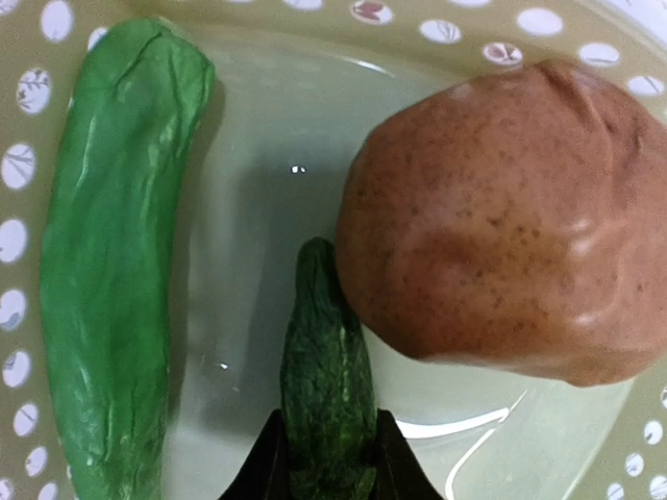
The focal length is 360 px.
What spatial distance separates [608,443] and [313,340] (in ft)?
0.437

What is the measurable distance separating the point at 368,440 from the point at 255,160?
70 mm

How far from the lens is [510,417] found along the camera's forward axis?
0.097 meters

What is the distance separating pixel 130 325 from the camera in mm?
66

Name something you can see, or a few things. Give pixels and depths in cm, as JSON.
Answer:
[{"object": "dark green vegetable", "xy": [328, 376], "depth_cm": 7.0}]

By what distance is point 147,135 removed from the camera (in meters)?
0.062

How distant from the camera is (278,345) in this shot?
91 mm

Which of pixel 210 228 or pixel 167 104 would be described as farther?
pixel 210 228

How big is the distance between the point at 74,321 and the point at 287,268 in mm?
52

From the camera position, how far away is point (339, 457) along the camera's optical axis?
0.066 metres

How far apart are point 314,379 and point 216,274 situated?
37 millimetres

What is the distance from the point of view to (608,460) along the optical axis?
3.71 inches

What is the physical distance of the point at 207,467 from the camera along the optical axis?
0.319ft

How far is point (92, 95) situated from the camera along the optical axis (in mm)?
55

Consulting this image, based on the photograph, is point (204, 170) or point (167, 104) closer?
point (167, 104)

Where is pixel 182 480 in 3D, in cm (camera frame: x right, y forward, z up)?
(-5.2, 9.8, -8.2)

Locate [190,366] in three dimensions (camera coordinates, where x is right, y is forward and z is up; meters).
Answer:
(-0.040, 0.091, -0.034)
